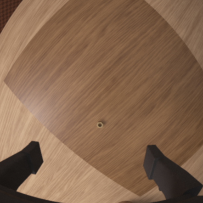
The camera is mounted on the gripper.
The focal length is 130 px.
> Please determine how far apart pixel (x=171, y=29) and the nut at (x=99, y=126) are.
Approx. 21.0 cm.
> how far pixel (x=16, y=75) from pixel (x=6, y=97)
Approx. 5.4 cm.
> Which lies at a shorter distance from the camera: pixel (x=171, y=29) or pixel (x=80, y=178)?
Pixel (x=171, y=29).
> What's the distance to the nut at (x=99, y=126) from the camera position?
Approx. 20.8 cm.
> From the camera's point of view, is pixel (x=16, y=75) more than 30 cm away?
No.
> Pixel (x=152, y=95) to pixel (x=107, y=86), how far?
Approx. 7.7 cm.
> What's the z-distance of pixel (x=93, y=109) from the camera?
Approx. 20.7 cm.
